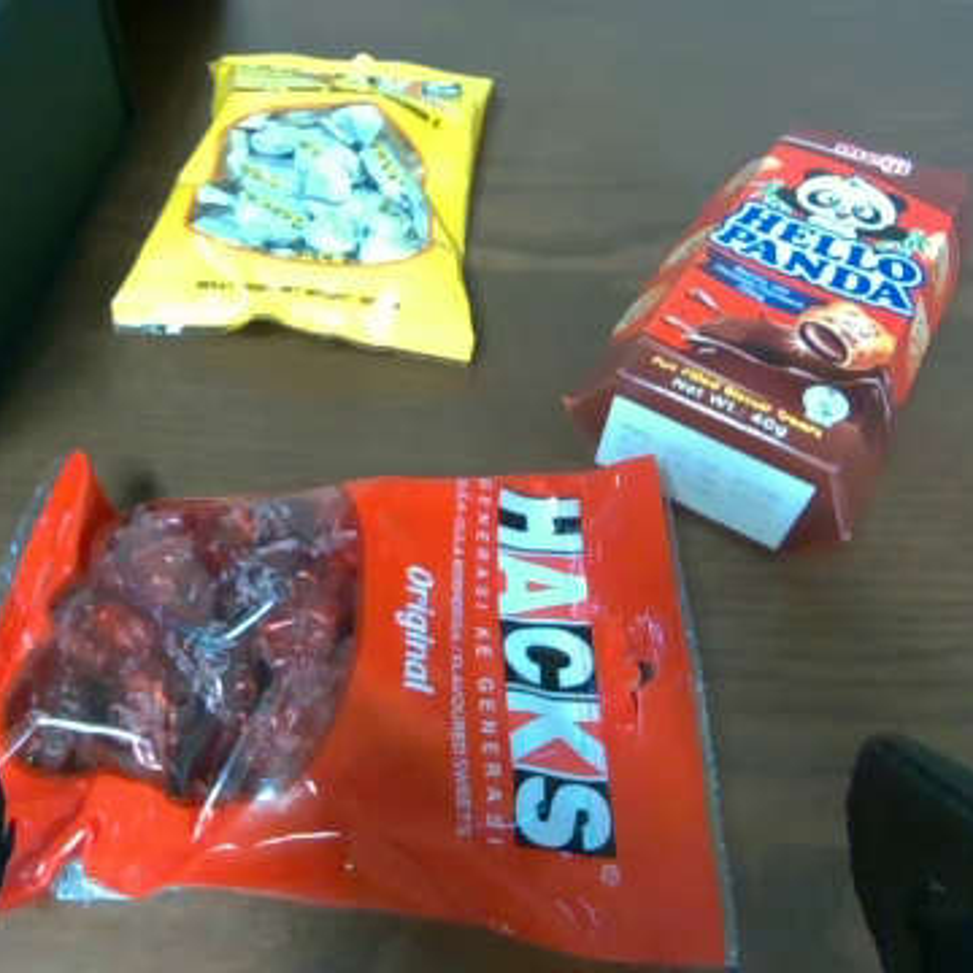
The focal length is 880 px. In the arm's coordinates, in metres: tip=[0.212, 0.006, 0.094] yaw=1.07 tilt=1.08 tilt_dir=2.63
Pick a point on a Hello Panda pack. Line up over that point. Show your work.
Hello Panda pack: pixel (779, 325)
Where the gripper would land: (403, 964)
Offset right in the picture ≈ 0.098 m
Offset up in the picture ≈ 0.146 m
Picture right, in the arm's axes = (cos(yaw), sin(yaw)) = (cos(1.07), sin(1.07)) = (0.480, 0.877)
Picture up, in the arm's axes = (-sin(yaw), cos(yaw)) = (-0.877, 0.480)
Move = offset right × picture right + offset up × picture up = 0.098 × (0.480, 0.877) + 0.146 × (-0.877, 0.480) = (-0.081, 0.156) m
Goal = tip + move = (0.212, 0.006) + (-0.081, 0.156) = (0.131, 0.162) m
Distance to move = √((-0.081)² + 0.156²) = 0.176 m
Lined up already (within 0.02 m)? 0.176 ≥ 0.02, so no
